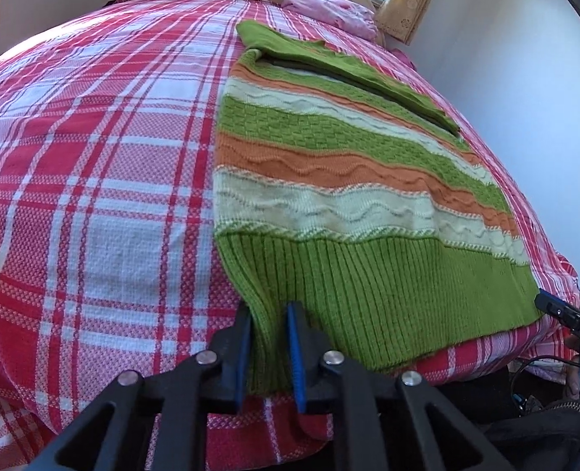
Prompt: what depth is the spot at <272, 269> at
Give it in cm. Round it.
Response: 11 centimeters

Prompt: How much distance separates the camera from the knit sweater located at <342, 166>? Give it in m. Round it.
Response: 0.16 meters

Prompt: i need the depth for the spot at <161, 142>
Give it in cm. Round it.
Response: 13 centimeters

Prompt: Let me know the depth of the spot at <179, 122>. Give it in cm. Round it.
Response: 14 centimeters

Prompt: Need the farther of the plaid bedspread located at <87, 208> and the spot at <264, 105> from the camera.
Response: the spot at <264, 105>

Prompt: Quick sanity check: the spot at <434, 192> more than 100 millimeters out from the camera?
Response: yes

